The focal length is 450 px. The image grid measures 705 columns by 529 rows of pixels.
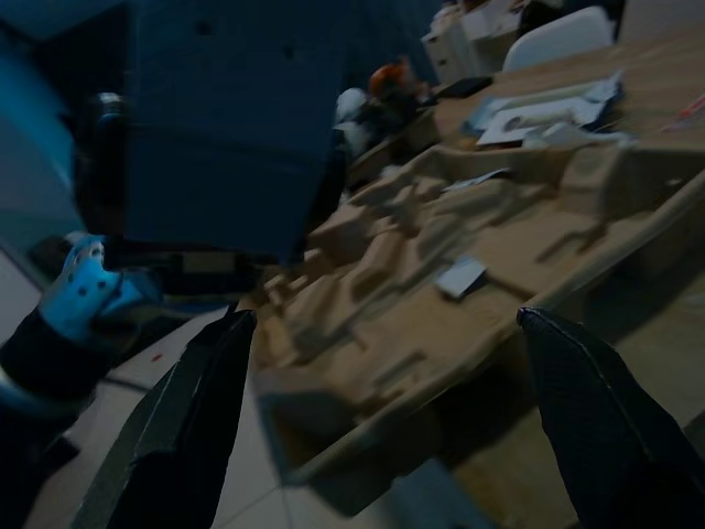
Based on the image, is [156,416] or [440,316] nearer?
[156,416]

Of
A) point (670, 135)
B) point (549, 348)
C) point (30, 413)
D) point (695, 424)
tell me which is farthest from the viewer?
point (670, 135)

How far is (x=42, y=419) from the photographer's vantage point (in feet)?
0.845

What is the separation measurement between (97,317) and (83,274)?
0.025m

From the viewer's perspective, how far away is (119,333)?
257 mm

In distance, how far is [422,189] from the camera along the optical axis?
1.611ft

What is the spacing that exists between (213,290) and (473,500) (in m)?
0.146

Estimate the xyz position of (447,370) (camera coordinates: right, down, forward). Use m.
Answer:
(0.039, 0.047, 0.186)

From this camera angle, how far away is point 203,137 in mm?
94

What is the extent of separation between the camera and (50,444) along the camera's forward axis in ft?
0.906

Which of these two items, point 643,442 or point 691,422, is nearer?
point 643,442

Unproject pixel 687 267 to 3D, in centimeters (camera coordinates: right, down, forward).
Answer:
(18.3, 0.4, 24.1)

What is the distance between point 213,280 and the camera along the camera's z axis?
165mm

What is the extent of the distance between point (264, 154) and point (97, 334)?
21.0cm

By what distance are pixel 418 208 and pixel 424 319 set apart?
0.177 m

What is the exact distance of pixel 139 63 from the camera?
0.087 m

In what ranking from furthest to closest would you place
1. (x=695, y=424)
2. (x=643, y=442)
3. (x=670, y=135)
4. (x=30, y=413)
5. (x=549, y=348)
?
(x=670, y=135) > (x=30, y=413) > (x=695, y=424) > (x=549, y=348) > (x=643, y=442)

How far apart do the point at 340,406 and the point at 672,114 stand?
0.411 metres

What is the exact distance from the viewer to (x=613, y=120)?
0.463 m

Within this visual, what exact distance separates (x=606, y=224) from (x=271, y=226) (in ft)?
0.837

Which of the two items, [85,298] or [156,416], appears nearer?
[156,416]

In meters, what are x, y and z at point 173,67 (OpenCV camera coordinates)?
(-0.036, -0.038, 0.088)

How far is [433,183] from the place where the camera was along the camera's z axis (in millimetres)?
495
